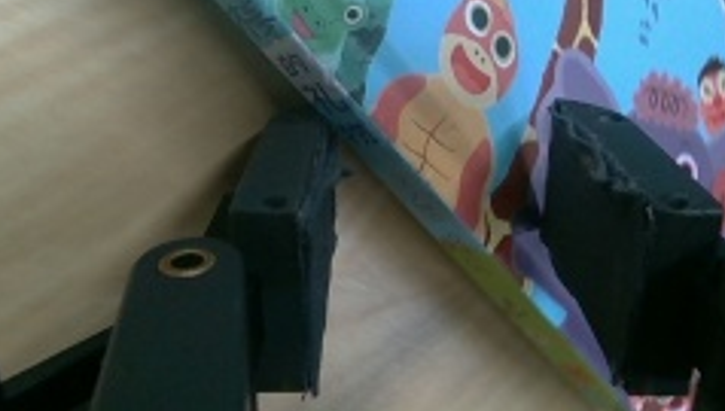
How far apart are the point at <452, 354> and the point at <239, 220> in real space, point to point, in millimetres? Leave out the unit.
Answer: 72
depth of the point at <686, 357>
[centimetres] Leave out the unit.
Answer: 7.9
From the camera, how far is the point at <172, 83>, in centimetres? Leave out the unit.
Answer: 9.6
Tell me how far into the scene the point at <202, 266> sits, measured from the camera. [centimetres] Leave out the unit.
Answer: 6.9
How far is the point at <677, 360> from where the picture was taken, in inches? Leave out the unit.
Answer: 3.1
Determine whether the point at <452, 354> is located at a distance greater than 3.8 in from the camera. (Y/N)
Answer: Y
